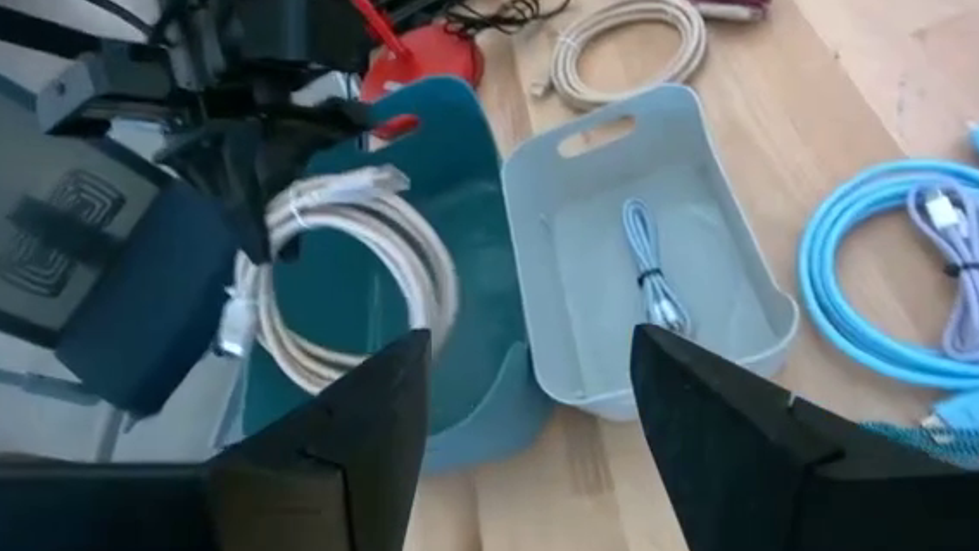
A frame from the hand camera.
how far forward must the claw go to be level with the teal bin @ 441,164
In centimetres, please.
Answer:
About 39.3 centimetres.
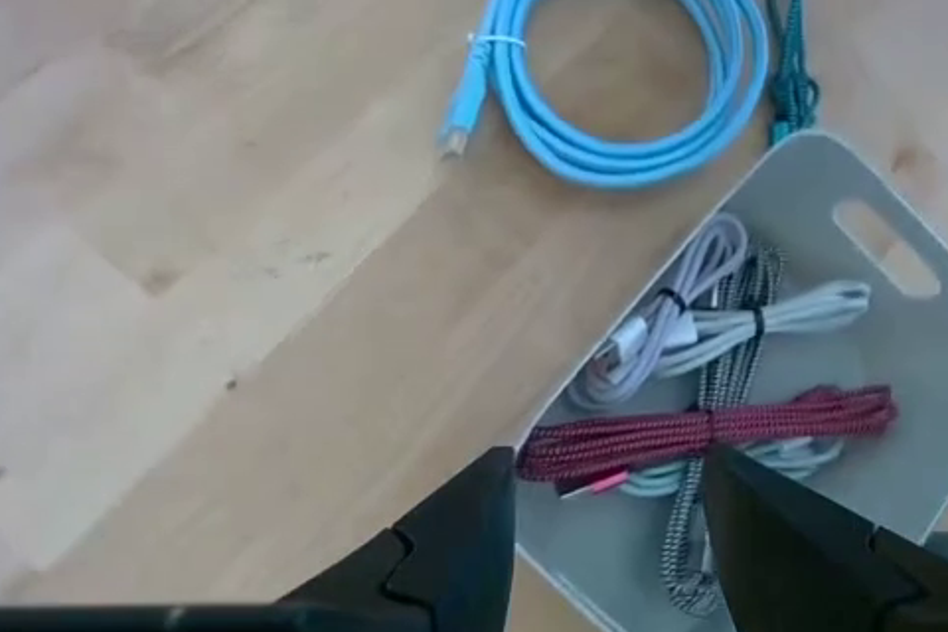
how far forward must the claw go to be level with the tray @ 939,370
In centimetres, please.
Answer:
About 17.2 centimetres.
